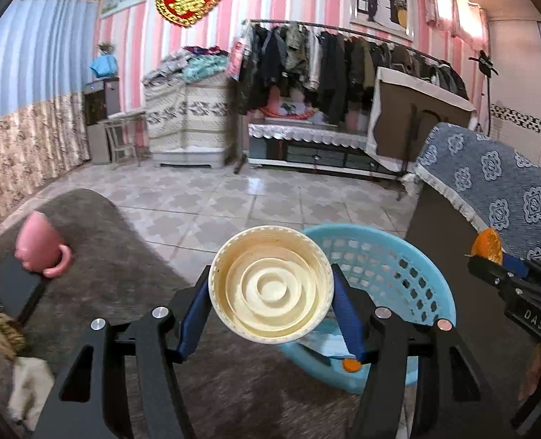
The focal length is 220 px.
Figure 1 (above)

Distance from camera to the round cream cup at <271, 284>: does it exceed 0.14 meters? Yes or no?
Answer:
no
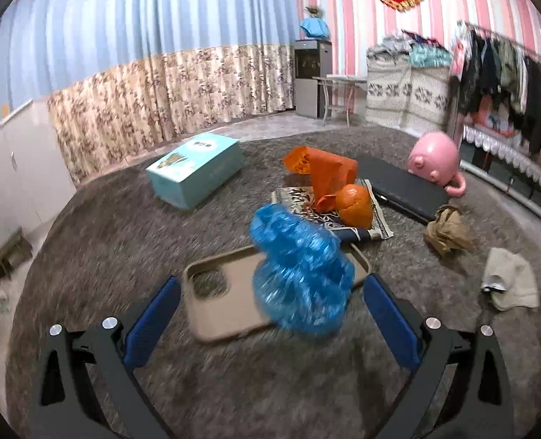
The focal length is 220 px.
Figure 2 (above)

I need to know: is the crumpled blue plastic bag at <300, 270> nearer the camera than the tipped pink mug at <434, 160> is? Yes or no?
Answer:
yes
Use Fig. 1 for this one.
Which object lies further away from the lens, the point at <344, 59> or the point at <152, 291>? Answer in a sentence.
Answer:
The point at <344, 59> sits farther back.
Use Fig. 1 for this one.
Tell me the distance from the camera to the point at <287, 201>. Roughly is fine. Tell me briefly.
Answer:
1.5 meters from the camera.
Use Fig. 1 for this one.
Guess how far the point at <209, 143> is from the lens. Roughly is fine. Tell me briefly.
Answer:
Looks like 1.8 meters.
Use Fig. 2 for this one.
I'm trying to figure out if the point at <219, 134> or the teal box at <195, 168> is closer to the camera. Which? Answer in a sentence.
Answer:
The closer one is the teal box at <195, 168>.
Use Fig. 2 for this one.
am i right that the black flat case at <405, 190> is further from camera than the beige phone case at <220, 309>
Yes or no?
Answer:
yes
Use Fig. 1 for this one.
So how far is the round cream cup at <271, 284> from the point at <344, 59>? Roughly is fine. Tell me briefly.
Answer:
About 1.8 meters.
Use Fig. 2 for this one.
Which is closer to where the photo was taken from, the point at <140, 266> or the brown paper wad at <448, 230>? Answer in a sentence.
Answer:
The brown paper wad at <448, 230> is nearer.
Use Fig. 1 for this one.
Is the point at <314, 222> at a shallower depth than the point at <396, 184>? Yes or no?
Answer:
yes
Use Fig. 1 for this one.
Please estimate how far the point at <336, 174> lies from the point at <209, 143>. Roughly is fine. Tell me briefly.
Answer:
~1.2 meters
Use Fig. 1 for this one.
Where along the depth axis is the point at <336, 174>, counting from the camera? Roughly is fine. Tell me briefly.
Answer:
1.9 meters, roughly.
